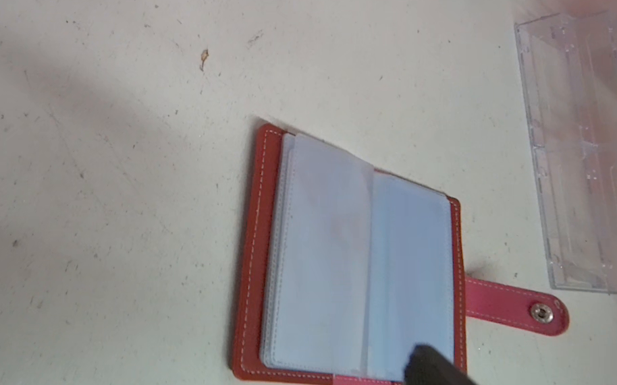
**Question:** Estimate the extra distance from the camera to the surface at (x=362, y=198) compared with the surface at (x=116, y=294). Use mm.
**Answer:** approximately 82 mm

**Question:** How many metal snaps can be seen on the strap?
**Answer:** Just one.

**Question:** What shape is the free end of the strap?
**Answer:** The free end of the strap is rounded.

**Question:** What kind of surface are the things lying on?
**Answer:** They are on a pale, off-white surface with small specks and marks.

